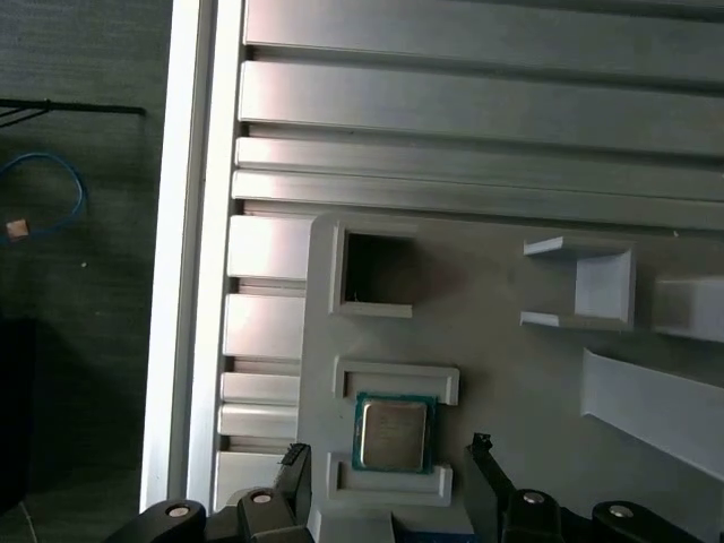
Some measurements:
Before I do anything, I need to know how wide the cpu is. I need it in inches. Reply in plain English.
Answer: It's about 1.4 inches across.
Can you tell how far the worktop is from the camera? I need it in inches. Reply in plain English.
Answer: Around 9.1 inches.
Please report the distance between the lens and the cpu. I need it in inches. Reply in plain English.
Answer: Somewhere near 8.1 inches.
